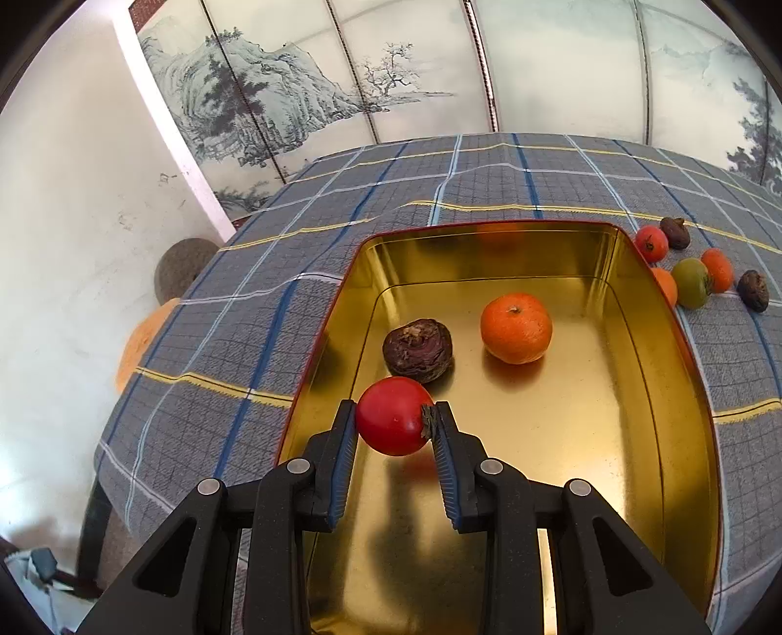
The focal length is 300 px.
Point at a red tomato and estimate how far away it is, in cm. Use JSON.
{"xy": [392, 415], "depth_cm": 11.1}
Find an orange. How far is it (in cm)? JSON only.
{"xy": [516, 327], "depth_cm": 14.2}
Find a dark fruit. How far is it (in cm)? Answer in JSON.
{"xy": [417, 349], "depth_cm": 15.9}
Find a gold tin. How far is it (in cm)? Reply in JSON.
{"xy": [636, 440], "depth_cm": 11.1}
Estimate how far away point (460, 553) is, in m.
0.11
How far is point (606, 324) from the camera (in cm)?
15.9
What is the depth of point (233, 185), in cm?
128.2
